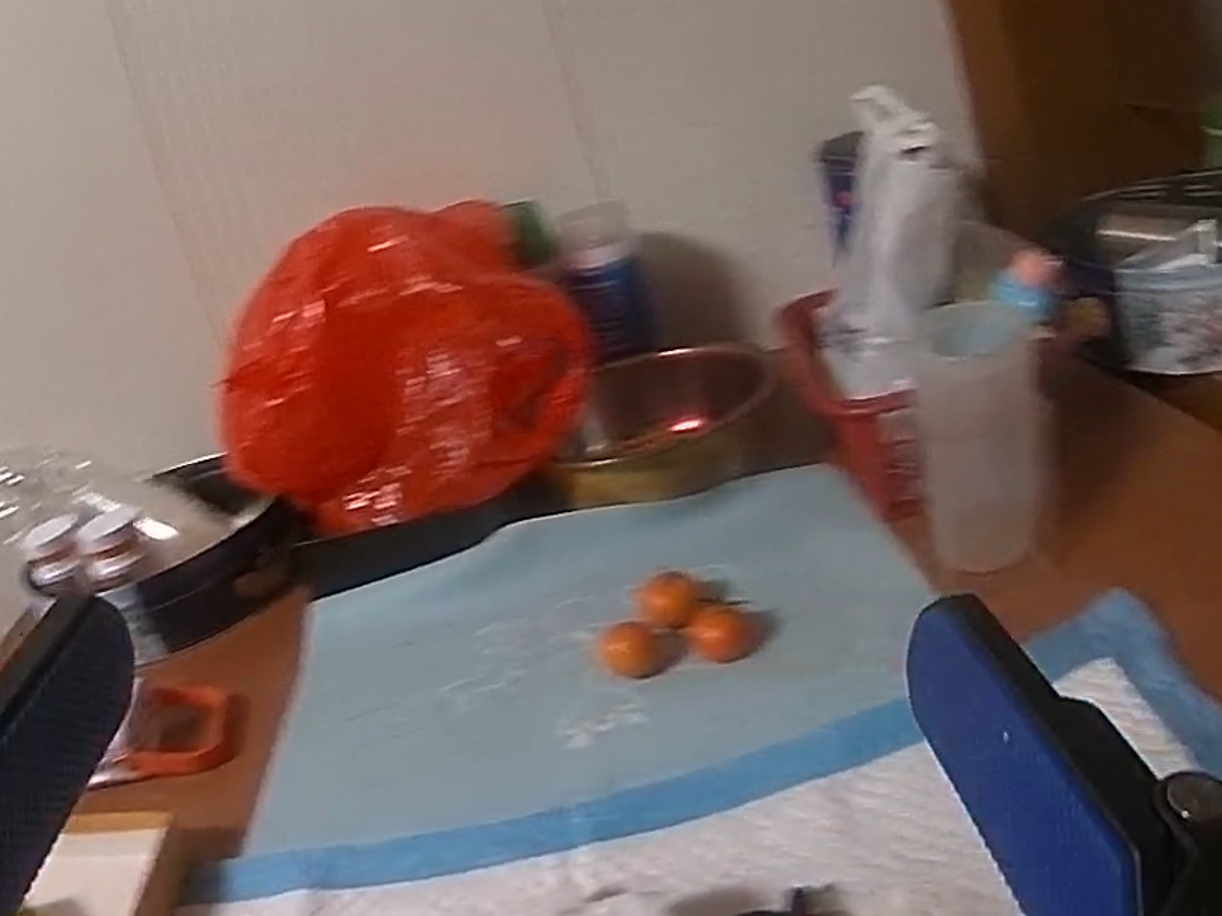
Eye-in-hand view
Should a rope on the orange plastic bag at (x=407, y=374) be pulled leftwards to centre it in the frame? No.
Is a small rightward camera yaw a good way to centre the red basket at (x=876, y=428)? Yes.
